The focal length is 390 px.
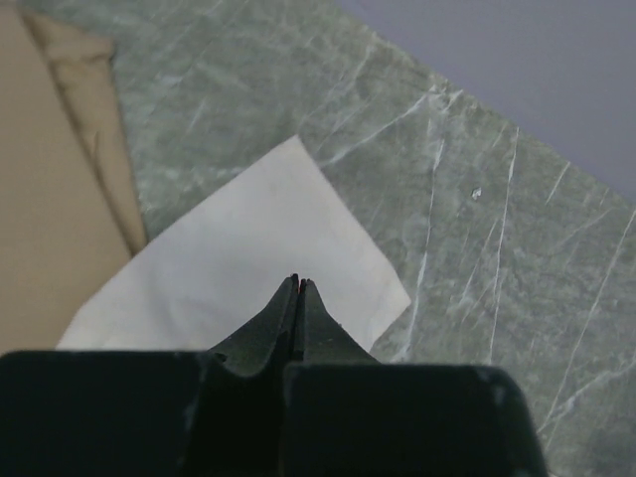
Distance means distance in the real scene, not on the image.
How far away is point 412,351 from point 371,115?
0.726 feet

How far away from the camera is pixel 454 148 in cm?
38.2

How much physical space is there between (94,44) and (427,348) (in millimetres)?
366

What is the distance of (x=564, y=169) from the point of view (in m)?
0.45

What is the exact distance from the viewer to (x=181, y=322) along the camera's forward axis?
284 millimetres

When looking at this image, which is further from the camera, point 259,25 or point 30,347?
point 259,25

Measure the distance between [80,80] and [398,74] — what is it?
25.5 centimetres

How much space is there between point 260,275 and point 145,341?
0.311 feet

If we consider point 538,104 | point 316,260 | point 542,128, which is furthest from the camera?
point 542,128

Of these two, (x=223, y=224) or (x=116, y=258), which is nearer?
(x=116, y=258)

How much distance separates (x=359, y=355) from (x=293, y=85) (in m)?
0.28

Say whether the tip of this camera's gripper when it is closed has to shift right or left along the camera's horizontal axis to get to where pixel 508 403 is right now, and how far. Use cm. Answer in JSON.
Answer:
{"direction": "right", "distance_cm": 2.2}

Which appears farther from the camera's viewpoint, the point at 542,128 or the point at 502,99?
the point at 542,128

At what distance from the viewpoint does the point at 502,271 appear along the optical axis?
1.360 feet

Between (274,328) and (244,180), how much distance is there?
0.721 ft

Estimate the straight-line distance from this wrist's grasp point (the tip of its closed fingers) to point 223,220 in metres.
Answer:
0.16

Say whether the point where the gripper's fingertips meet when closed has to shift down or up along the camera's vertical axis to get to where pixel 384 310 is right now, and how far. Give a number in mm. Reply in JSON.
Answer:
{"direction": "down", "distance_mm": 46}

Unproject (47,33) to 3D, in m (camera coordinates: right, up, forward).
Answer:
(-0.165, 0.127, 0.236)

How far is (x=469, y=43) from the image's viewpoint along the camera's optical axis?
1.054 ft

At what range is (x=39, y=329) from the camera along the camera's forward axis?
22.8cm

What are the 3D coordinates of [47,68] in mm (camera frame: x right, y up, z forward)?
(-161, 104, 230)

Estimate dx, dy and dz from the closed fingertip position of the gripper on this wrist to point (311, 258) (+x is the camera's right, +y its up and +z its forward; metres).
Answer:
(0.002, 0.003, 0.174)

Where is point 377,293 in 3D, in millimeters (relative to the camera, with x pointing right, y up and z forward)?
(55, -47, 351)

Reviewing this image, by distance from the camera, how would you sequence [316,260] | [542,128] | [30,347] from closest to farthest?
[30,347], [316,260], [542,128]

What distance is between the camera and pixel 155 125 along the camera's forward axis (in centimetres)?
27.3

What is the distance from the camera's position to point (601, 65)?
0.971 feet

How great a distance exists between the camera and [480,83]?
1.216 feet
